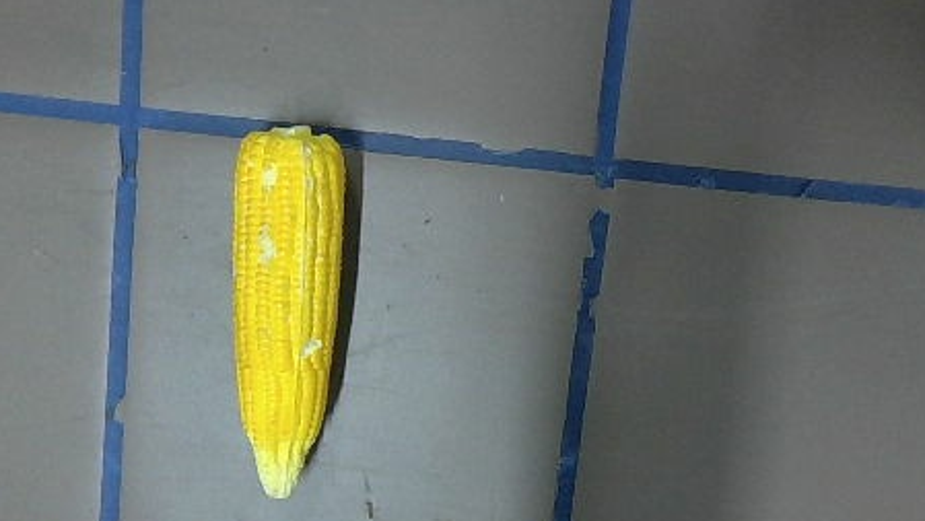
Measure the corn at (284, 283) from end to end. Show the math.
Real span ~ 18.8 cm
Endpoints: (273, 497), (292, 129)
Span in pixels = sqrt((292 - 273)**2 + (497 - 129)**2) = 368 px
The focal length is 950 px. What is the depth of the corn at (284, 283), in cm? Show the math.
Distance from the camera = focal length * real span / span in pixels = 950 * 18.8 / 368 = 48.5 cm
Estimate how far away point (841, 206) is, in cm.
48.3
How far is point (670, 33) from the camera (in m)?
0.470
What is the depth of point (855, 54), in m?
0.471
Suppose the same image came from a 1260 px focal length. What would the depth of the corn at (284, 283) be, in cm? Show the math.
Distance from the camera = focal length * real span / span in pixels = 1260 * 18.8 / 368 = 64.4 cm
